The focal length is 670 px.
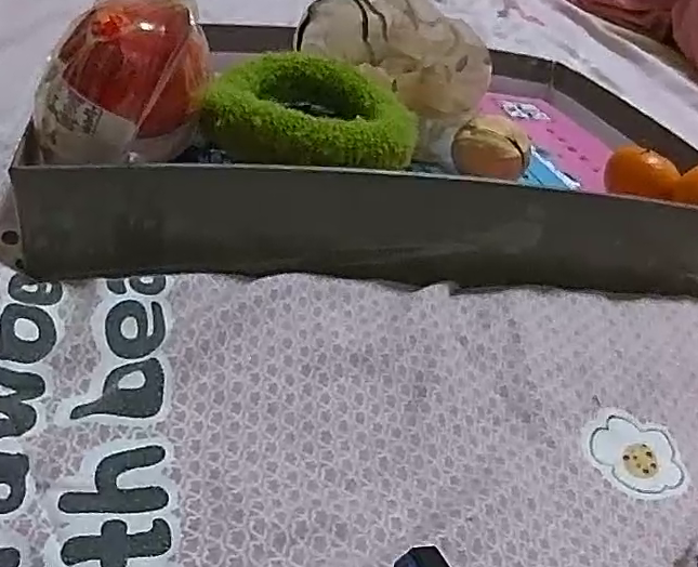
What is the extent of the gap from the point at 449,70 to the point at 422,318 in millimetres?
116

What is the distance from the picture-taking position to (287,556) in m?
0.123

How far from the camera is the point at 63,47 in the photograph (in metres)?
0.178

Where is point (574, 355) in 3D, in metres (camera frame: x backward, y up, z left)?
(-0.199, -0.020, -0.071)

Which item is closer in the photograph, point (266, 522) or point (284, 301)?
point (266, 522)

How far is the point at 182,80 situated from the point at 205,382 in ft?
0.285

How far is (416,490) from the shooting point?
147mm

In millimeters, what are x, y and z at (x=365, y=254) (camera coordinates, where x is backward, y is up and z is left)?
(-205, 9, -5)

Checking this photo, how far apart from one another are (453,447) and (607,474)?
45 millimetres

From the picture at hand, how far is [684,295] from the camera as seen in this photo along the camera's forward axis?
24.1cm

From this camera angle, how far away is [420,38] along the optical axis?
24.7 cm

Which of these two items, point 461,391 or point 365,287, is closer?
point 461,391

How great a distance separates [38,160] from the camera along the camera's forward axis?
0.189 metres

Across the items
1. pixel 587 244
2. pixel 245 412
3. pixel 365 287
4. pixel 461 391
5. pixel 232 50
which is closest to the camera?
pixel 245 412

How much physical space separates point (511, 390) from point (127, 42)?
0.466 ft

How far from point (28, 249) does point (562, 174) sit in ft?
0.797

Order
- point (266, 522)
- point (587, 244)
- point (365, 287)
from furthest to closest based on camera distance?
point (587, 244), point (365, 287), point (266, 522)

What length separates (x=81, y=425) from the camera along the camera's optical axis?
14.0 cm

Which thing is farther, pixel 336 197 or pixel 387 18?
pixel 387 18

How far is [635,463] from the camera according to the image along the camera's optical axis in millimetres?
170

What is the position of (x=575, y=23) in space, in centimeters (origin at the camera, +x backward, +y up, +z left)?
(-74.6, 31.9, -28.9)

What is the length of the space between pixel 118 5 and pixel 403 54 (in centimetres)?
11.6

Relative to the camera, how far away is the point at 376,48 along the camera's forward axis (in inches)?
9.93
